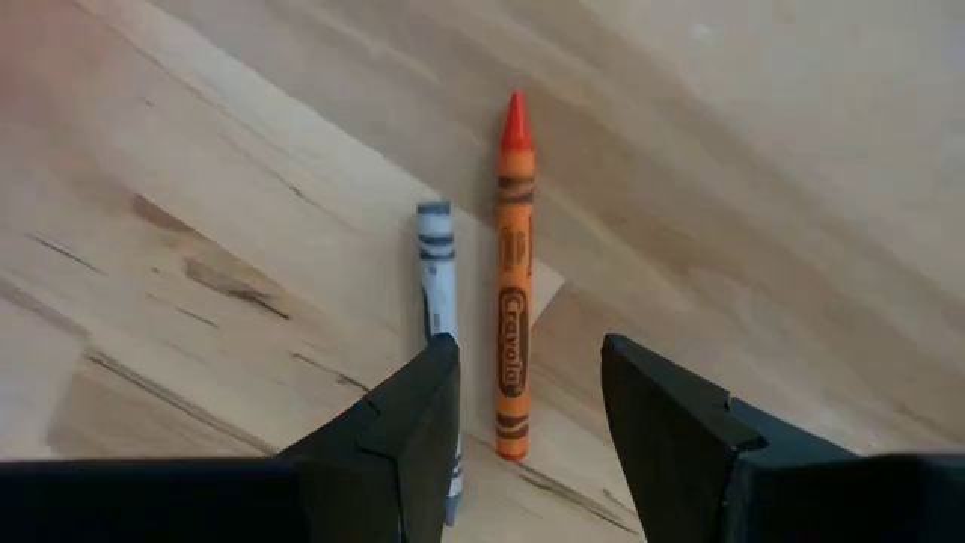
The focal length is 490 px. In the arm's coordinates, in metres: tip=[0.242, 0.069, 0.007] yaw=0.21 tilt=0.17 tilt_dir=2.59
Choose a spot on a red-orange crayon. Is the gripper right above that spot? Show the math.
Red-orange crayon: at (514, 281)
Spot straight below the gripper: (542, 326)
Offset right in the picture ≈ -0.006 m
Offset up in the picture ≈ 0.014 m
Picture right, in the arm's axes = (cos(yaw), sin(yaw)) = (cos(0.21), sin(0.21)) = (0.978, 0.208)
Picture up, in the arm's axes = (-sin(yaw), cos(yaw)) = (-0.208, 0.978)
Move = offset right × picture right + offset up × picture up = -0.006 × (0.978, 0.208) + 0.014 × (-0.208, 0.978) = (-0.009, 0.012) m
New position = tip + move = (0.242, 0.069) + (-0.009, 0.012) = (0.233, 0.081) m
Length of the move = √((-0.009)² + 0.012²) = 0.015 m
Lined up (within 0.02 m)? 0.015 < 0.02, so yes
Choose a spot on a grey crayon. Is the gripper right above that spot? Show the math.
Grey crayon: at (438, 281)
Spot straight below the gripper: (542, 326)
Offset right in the picture ≈ -0.026 m
Offset up in the picture ≈ 0.014 m
Picture right, in the arm's axes = (cos(yaw), sin(yaw)) = (cos(0.21), sin(0.21)) = (0.978, 0.208)
Picture up, in the arm's axes = (-sin(yaw), cos(yaw)) = (-0.208, 0.978)
Move = offset right × picture right + offset up × picture up = -0.026 × (0.978, 0.208) + 0.014 × (-0.208, 0.978) = (-0.028, 0.008) m
New position = tip + move = (0.242, 0.069) + (-0.028, 0.008) = (0.214, 0.077) m
Length of the move = √((-0.028)² + 0.008²) = 0.029 m
Lined up (within 0.02 m)? 0.029 ≥ 0.02, so no
